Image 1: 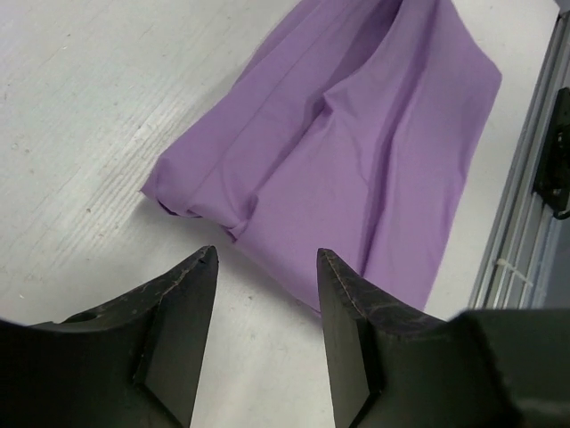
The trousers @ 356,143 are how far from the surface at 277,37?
0.12 m
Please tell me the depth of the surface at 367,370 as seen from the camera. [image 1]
0.06 m
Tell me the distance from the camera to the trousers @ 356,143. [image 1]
0.30 m
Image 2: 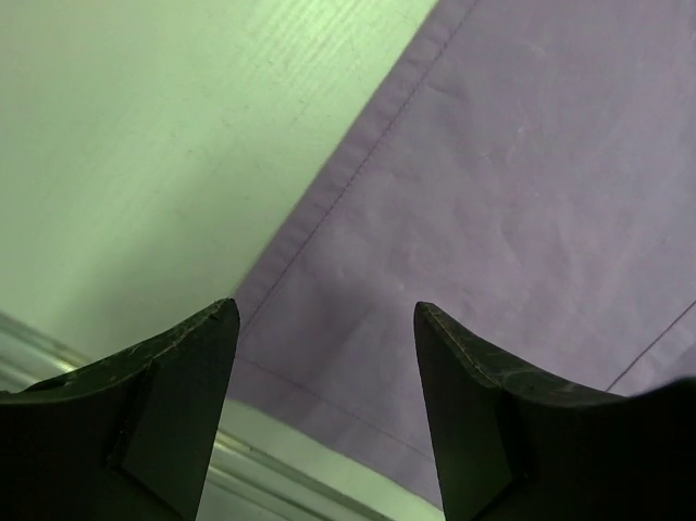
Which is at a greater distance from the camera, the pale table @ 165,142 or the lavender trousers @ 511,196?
the lavender trousers
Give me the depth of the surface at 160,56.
0.14 m
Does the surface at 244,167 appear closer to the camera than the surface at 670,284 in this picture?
yes
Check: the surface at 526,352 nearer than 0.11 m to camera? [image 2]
no
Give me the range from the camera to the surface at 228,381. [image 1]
0.27 m
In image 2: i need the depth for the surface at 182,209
0.16 m
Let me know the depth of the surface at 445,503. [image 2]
0.11 m
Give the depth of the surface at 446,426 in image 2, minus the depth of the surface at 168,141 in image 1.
-0.17 m
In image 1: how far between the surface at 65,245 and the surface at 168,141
0.11 m
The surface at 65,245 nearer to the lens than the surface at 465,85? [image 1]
yes
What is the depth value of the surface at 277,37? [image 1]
0.32 m
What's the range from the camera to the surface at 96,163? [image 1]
0.25 m
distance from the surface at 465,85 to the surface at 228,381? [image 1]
0.38 m
